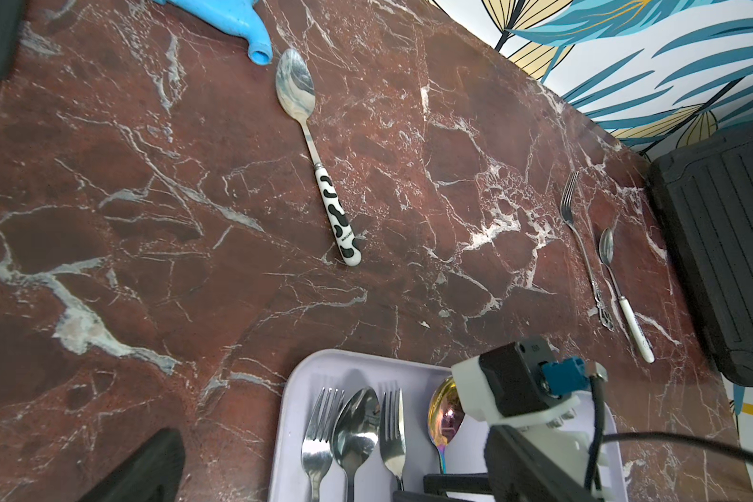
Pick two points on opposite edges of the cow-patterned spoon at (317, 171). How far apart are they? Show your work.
Physical size ≈ 16.9 cm
Edge pixels: (284, 51), (341, 256)
Size in the image = sqrt((341 - 284)^2 + (256 - 51)^2) = 213 px
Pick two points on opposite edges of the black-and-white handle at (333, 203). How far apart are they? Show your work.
Physical size ≈ 8.8 cm
Edge pixels: (320, 163), (354, 265)
Size in the image = sqrt((354 - 320)^2 + (265 - 163)^2) = 108 px
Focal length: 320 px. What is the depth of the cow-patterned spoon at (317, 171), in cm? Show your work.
Depth = focal length * physical size / size in the image = 320 * 16.9 / 213 = 25.4 cm
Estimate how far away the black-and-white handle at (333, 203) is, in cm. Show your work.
Depth = focal length * physical size / size in the image = 320 * 8.8 / 108 = 26.1 cm
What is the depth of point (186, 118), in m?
0.24
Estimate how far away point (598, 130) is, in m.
0.57
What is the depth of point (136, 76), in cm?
23.1
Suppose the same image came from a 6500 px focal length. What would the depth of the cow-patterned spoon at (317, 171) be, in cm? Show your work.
Depth = focal length * physical size / size in the image = 6500 * 16.9 / 213 = 515.7 cm
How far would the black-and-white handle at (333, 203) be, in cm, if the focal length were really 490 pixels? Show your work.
Depth = focal length * physical size / size in the image = 490 * 8.8 / 108 = 39.9 cm
